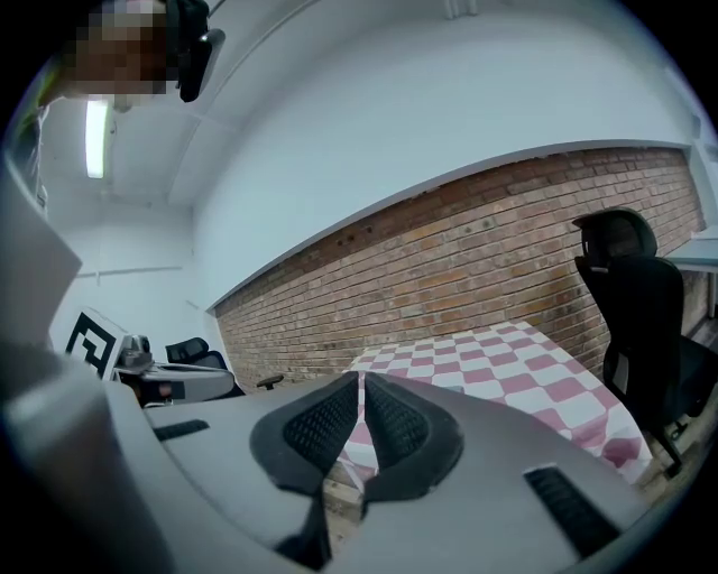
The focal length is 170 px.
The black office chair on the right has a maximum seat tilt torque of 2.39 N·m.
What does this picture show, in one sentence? A wide-angle view past a gripper's black fingers toward a table with a checkered cloth beside a brick wall.
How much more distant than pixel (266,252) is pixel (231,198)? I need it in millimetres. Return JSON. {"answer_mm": 214}
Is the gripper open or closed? Nearly closed, with a narrow gap
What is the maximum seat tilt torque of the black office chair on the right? 2.39 N·m
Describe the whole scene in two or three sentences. A gripper with black, textured fingertips points into a room with white upper walls and a long band of exposed brick. Ahead of it is a table covered with a pink and white checkered cloth, with a black office chair on the right. On the left are another dark chair, a black and white square marker and a bright ceiling light.
